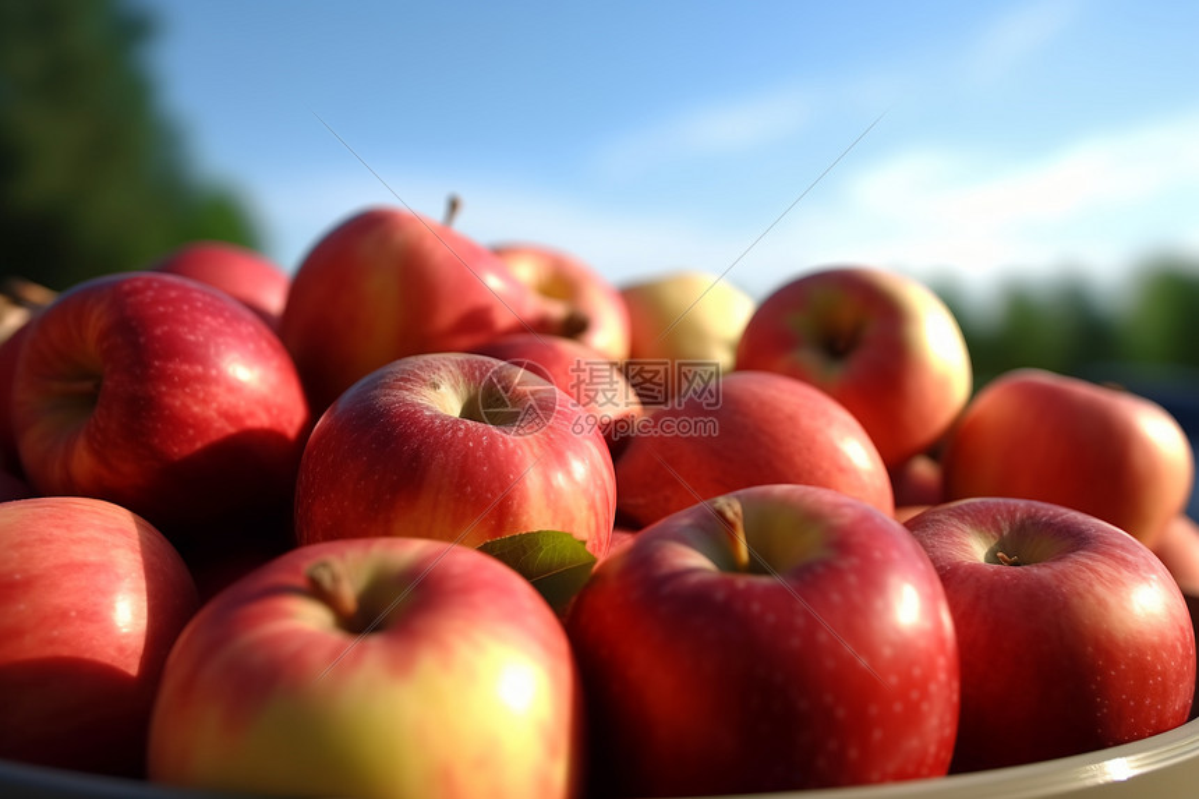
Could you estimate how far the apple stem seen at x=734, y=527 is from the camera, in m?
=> 0.24
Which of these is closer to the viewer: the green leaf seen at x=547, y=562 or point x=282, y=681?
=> point x=282, y=681
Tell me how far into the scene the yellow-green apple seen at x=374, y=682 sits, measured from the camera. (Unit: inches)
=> 8
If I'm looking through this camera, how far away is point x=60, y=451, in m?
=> 0.32
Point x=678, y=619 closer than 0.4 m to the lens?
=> yep
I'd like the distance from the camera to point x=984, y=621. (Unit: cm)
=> 27
